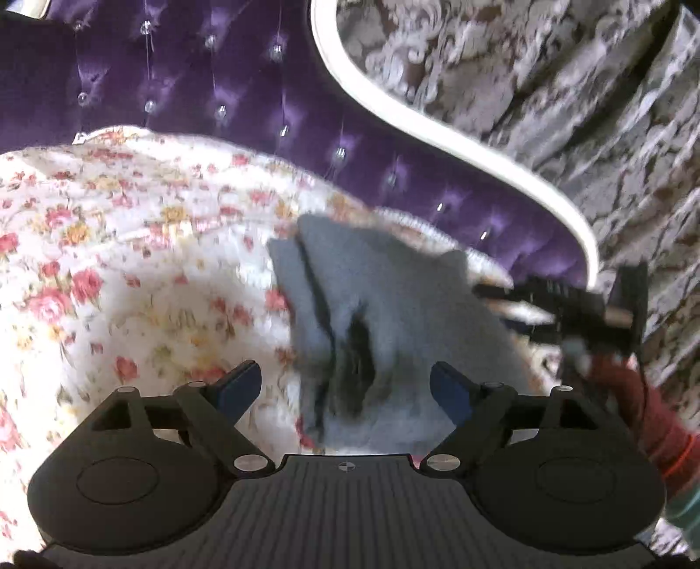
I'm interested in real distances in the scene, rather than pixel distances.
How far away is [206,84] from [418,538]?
0.497m

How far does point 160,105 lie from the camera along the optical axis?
0.347 meters

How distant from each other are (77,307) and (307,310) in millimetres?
153

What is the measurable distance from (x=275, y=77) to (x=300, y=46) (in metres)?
0.064

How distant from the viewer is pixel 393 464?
6.2 centimetres

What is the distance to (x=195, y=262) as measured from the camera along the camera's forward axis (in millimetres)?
210

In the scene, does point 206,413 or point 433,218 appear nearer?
point 206,413

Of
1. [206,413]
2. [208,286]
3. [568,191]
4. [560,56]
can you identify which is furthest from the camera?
[568,191]

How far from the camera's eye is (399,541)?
0.041 metres

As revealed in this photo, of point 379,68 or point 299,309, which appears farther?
point 379,68

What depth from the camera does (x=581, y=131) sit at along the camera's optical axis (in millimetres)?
418

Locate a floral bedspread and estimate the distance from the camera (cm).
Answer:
[131,263], 18.3 cm

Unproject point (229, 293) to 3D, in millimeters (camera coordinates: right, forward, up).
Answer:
(-77, 208, 0)

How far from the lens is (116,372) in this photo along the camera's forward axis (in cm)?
13.1

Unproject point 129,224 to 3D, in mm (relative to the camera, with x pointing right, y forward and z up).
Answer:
(-165, 206, 52)

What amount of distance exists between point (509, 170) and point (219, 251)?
0.497 meters

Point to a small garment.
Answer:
(385, 315)

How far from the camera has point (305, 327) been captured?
21.2 cm

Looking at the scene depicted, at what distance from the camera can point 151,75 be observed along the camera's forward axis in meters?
0.309
